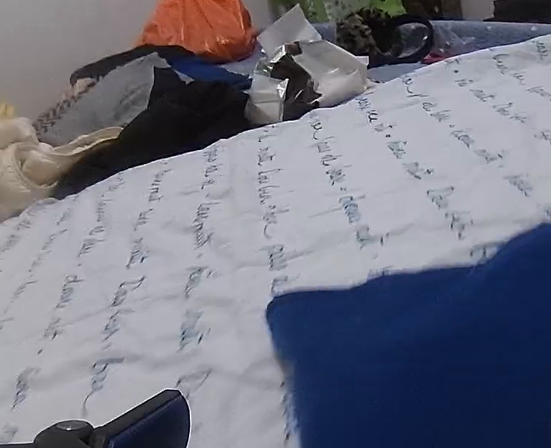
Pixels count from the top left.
Depth reading at the spot at pixel (434,2)? -> 2398 mm
i need the depth for the spot at pixel (338,245) -> 397 mm
How far does the spot at pixel (542,101) lie from the point of view of this shot? -> 538 mm
Of the spot at pixel (63,42) and the spot at pixel (235,4), which one is farther from the camera? -> The spot at pixel (63,42)
What's the distance to the spot at pixel (408,201) from the camera position? -> 424 mm
What distance separates the spot at pixel (133,265) from the camera? -> 467 mm
